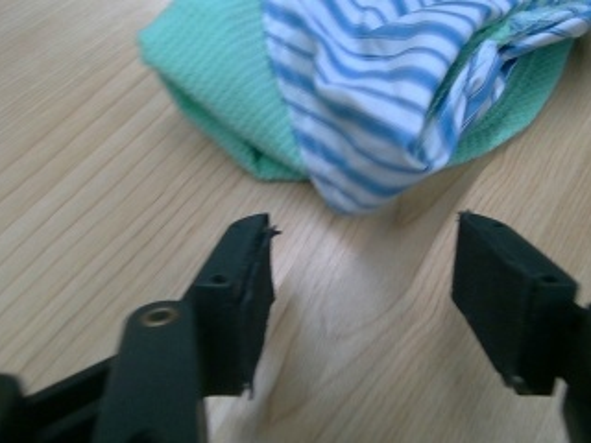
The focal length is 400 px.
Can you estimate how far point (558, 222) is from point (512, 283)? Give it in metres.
approximately 0.075 m
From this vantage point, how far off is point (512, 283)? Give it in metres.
approximately 0.071 m
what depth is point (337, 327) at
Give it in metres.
approximately 0.120 m
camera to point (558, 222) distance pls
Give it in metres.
approximately 0.127 m
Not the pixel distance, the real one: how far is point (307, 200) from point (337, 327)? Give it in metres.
approximately 0.044 m
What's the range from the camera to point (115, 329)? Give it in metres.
approximately 0.127 m
